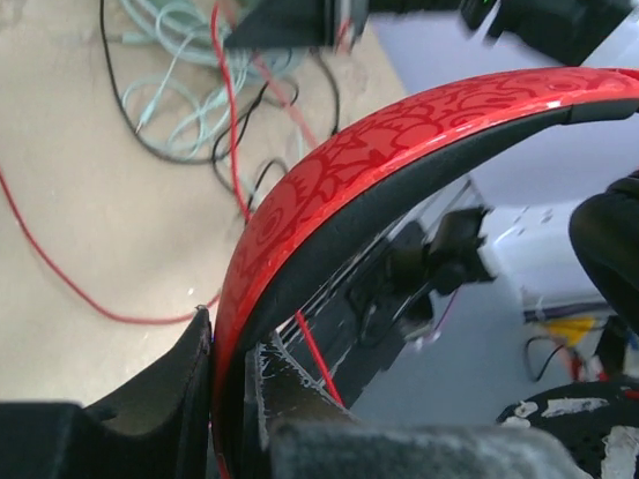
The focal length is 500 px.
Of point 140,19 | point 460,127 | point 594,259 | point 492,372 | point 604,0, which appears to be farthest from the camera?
point 492,372

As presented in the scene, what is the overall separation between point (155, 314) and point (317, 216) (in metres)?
0.381

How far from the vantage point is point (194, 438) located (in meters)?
0.097

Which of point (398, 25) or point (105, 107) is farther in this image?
point (398, 25)

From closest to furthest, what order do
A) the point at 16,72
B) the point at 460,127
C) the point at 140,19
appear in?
the point at 460,127 → the point at 16,72 → the point at 140,19

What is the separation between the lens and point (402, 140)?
10.1 cm

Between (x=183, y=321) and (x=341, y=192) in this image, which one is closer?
(x=341, y=192)

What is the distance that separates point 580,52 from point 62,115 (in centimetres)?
41.4

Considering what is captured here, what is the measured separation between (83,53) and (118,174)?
121 mm

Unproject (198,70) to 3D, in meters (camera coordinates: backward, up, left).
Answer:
(-0.537, 0.187, 0.135)

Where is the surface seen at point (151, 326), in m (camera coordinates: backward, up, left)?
(-0.438, -0.079, 0.153)

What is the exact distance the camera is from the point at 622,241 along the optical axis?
0.137 meters

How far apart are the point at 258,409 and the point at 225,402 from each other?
3.4 cm

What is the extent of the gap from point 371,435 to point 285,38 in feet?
1.240

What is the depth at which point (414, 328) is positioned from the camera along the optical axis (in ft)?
2.259

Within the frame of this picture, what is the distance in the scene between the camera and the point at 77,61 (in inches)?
17.28

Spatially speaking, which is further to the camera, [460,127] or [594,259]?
[594,259]

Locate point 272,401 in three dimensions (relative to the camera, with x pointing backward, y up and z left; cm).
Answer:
(-8.5, -2.8, 0.8)

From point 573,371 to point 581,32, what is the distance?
2.518ft

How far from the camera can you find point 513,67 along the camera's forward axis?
763 mm

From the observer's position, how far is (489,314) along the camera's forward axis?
2.742 ft

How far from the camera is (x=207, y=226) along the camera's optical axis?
50.3 cm

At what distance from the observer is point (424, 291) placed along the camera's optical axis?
684 millimetres
